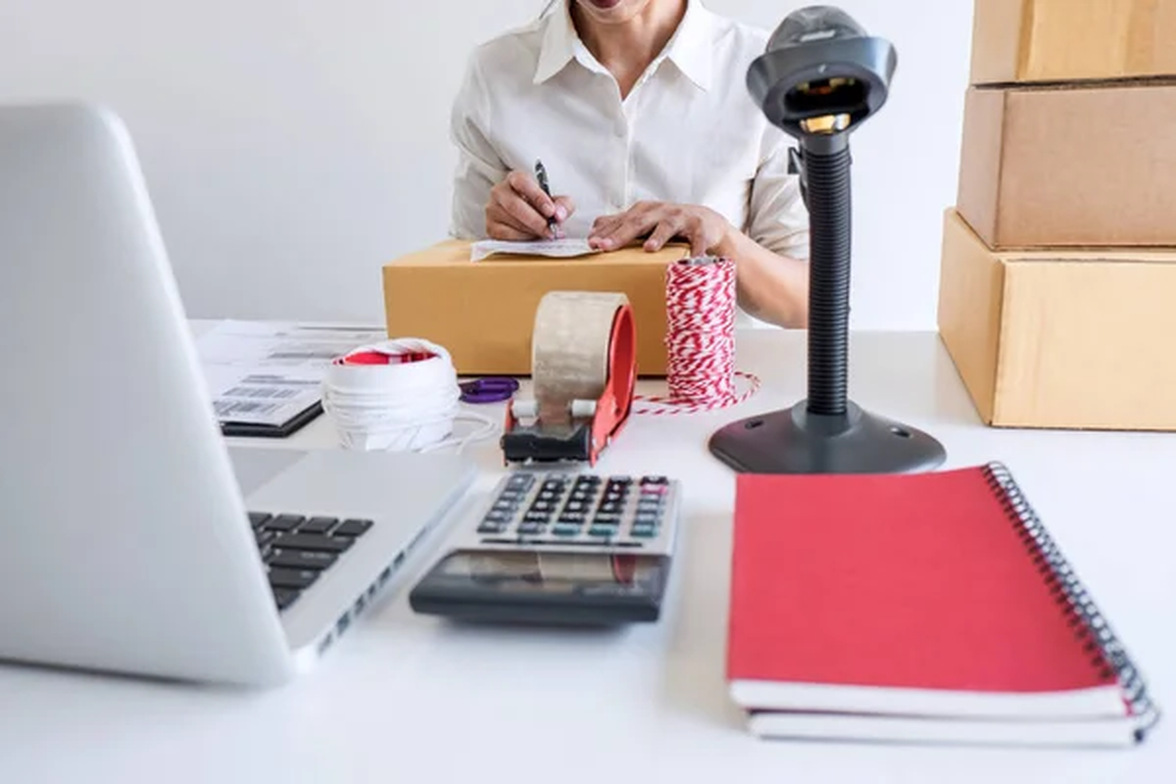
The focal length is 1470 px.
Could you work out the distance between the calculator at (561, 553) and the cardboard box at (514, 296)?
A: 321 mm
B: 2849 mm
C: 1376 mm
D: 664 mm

A: 321 mm

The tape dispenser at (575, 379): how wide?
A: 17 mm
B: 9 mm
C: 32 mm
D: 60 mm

D: 60 mm

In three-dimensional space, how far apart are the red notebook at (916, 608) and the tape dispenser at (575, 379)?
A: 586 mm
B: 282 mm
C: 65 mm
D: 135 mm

B: 282 mm

